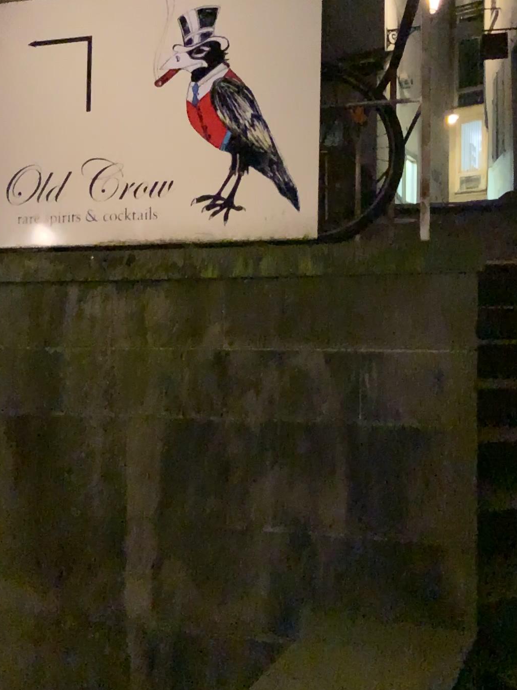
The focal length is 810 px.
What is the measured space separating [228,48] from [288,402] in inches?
47.5

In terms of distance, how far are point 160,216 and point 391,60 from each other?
4.03 feet

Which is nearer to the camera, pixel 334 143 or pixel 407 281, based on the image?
pixel 407 281

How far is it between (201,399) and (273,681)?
3.06 feet

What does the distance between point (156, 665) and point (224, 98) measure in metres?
1.95

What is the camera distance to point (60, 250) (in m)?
2.85

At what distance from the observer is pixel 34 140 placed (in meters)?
2.92

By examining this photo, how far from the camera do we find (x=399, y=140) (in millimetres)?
2797

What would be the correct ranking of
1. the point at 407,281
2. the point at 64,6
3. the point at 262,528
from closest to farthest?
the point at 407,281, the point at 262,528, the point at 64,6

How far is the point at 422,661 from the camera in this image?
2.24 m

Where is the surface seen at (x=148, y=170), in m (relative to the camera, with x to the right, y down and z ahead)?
(-0.38, -0.60, 2.79)

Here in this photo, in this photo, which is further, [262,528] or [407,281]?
[262,528]

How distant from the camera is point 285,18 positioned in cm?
268

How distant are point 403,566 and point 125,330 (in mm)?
1191

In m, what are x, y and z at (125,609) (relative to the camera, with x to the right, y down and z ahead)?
(-0.46, 0.90, 2.79)

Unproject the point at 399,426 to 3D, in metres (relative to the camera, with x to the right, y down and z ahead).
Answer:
(0.44, 0.25, 2.51)

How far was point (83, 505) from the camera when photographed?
2.84m

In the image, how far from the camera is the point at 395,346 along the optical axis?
2503mm

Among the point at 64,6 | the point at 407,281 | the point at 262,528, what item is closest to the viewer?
the point at 407,281

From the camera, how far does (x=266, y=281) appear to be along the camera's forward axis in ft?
8.61

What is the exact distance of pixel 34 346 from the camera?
113 inches

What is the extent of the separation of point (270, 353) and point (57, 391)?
0.79 m
